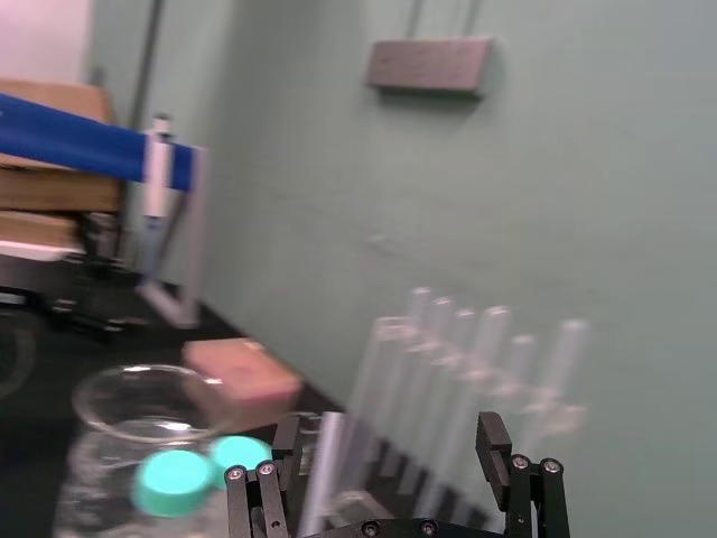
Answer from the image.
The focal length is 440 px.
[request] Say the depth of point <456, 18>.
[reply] 0.796 meters.
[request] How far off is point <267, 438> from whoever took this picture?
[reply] 0.471 meters.
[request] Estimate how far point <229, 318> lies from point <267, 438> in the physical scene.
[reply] 0.834 meters.
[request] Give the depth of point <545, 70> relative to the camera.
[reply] 0.689 meters.
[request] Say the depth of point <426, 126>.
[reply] 0.833 meters.
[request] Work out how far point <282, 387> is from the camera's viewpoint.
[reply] 0.490 meters.
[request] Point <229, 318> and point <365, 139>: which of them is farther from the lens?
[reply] Point <229, 318>.
